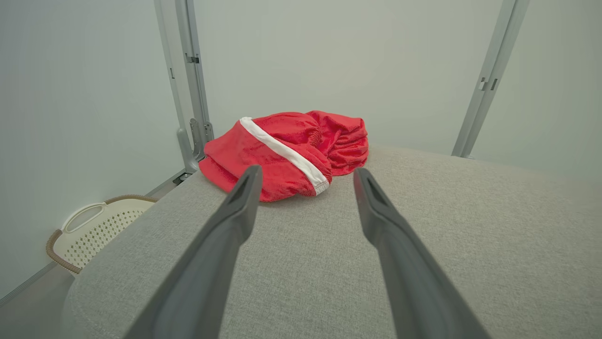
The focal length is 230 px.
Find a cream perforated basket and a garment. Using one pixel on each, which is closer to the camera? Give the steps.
Cream perforated basket: pixel (94, 230), depth ≈ 57.8 cm
Garment: pixel (287, 153), depth ≈ 30.5 cm
Depths: 30.5 < 57.8
Answer: garment
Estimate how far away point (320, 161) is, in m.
0.305
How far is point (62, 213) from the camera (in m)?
0.521
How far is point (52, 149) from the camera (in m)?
0.486
